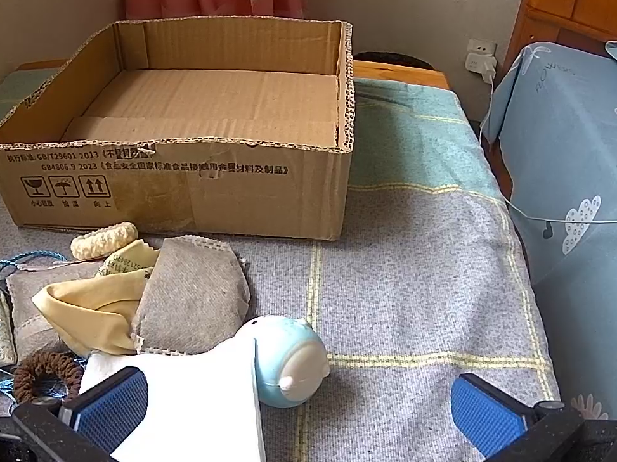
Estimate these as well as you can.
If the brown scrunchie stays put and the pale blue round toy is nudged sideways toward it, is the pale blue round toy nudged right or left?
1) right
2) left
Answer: 2
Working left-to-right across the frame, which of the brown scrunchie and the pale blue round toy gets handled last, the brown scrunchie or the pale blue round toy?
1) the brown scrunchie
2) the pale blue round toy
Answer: 2
